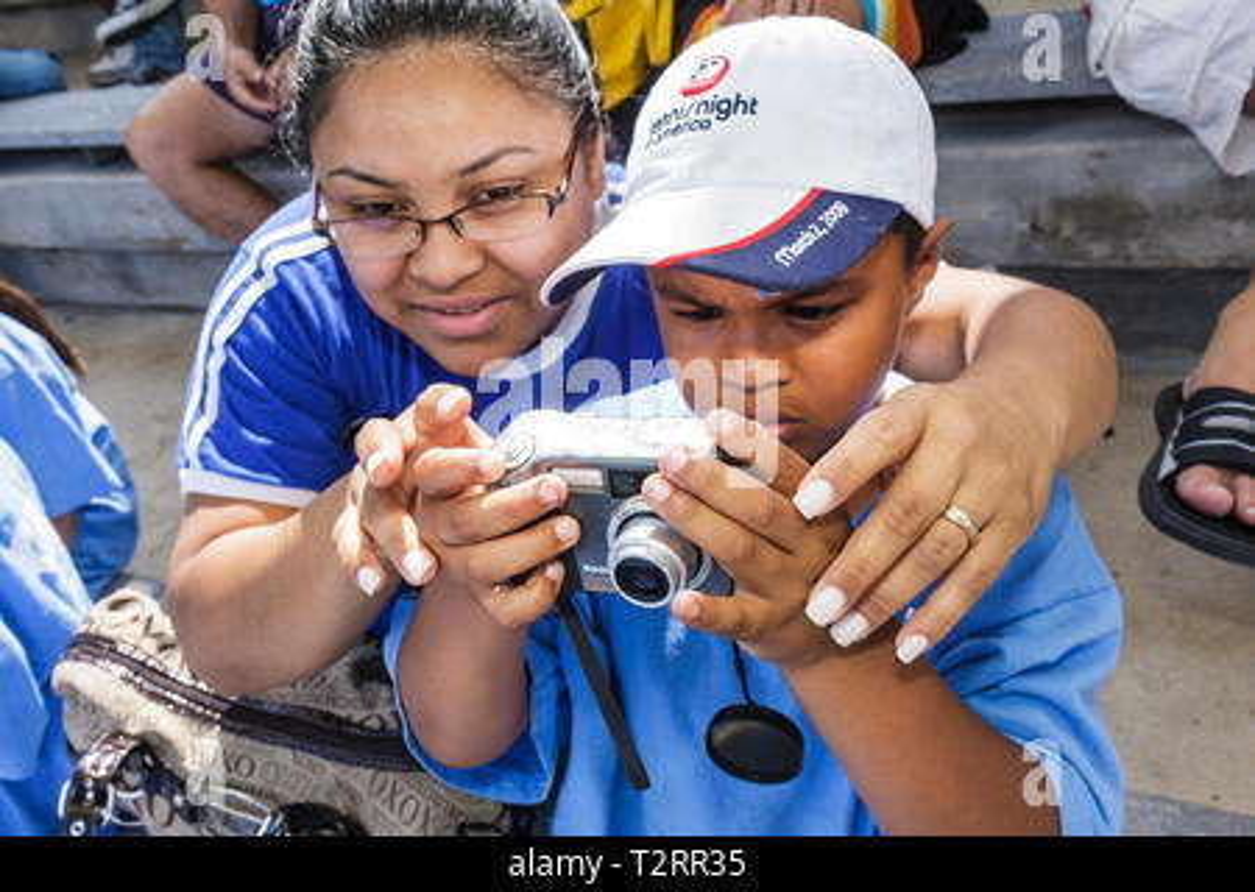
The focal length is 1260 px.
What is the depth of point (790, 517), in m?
0.529
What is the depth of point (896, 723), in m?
0.575
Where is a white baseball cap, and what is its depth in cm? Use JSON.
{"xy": [768, 160], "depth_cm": 62.4}
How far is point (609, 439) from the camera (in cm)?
55.6
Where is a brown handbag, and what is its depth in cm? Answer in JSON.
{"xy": [238, 742], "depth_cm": 75.0}
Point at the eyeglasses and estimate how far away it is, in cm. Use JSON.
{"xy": [461, 221], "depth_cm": 71.0}
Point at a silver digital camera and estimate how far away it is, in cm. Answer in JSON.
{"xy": [614, 500], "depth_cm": 56.2}
